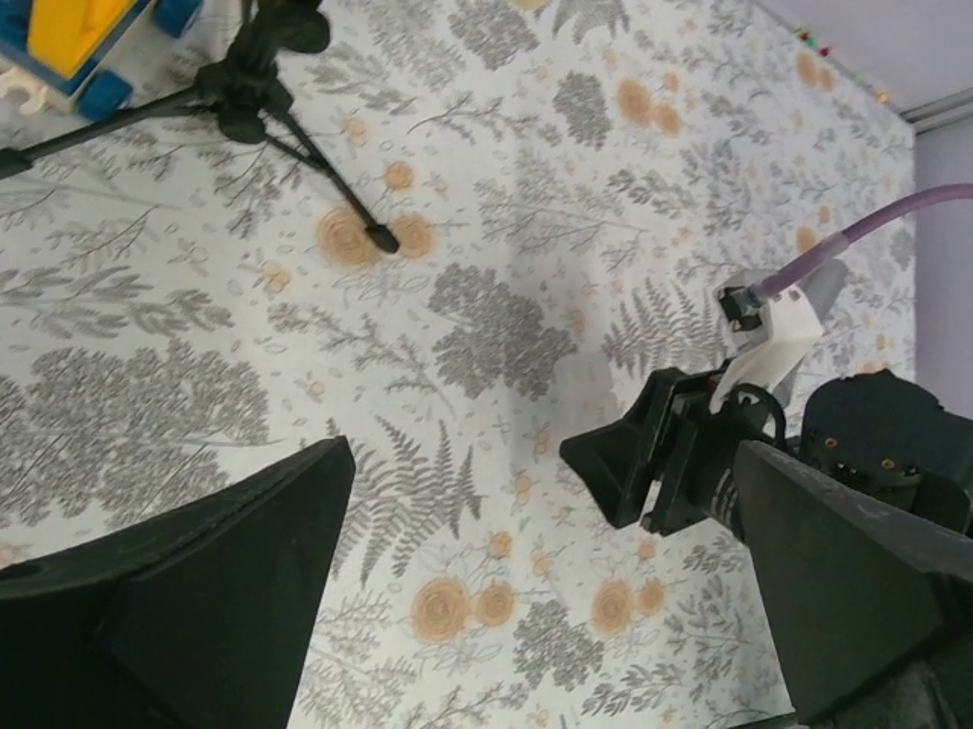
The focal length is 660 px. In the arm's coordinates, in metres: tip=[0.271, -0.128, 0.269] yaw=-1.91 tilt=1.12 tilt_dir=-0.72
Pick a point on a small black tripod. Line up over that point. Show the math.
Small black tripod: pixel (236, 90)
Going straight down, the gripper lands at: (261, 449)
Offset right in the picture ≈ -0.035 m
Offset up in the picture ≈ 0.167 m
Picture right, in the arm's axes = (cos(yaw), sin(yaw)) = (cos(-1.91), sin(-1.91)) = (-0.333, -0.943)
Picture up, in the arm's axes = (-sin(yaw), cos(yaw)) = (0.943, -0.333)
Move = offset right × picture right + offset up × picture up = -0.035 × (-0.333, -0.943) + 0.167 × (0.943, -0.333) = (0.169, -0.023) m
Goal = tip + move = (0.271, -0.128) + (0.169, -0.023) = (0.440, -0.151) m
Distance to move = √(0.169² + (-0.023)²) = 0.171 m
Lined up to begin with (within 0.02 m)? 0.171 ≥ 0.02, so no
